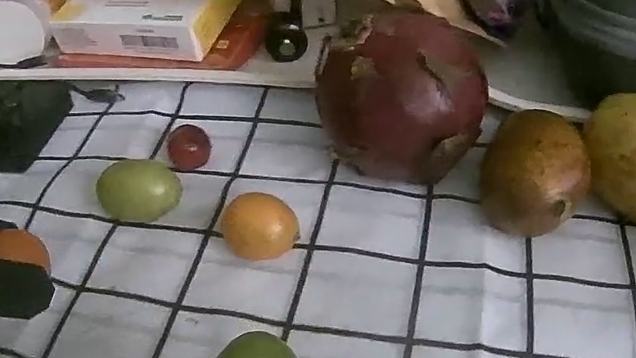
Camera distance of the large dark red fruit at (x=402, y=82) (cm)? about 23.2 cm
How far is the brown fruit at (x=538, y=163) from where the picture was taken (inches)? about 8.8 in
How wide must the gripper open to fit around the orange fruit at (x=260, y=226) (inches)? about 1.2 in
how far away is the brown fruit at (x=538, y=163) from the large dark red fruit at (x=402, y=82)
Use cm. about 6.3 cm
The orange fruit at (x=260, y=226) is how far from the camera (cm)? about 24.4 cm
